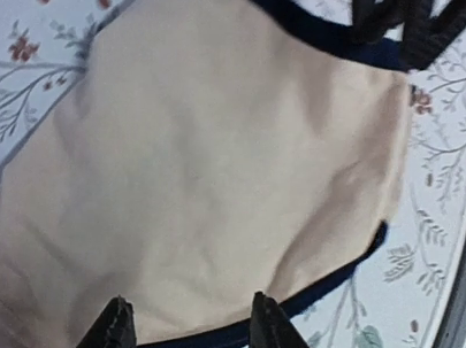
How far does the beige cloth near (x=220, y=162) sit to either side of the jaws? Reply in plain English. The TCP must translate sideways to align with the beige cloth near (x=220, y=162), by 1.1cm right.
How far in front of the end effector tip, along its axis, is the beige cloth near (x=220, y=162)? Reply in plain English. The forward offset of the beige cloth near (x=220, y=162) from the gripper's fingertips along the gripper's axis is 7.7cm.
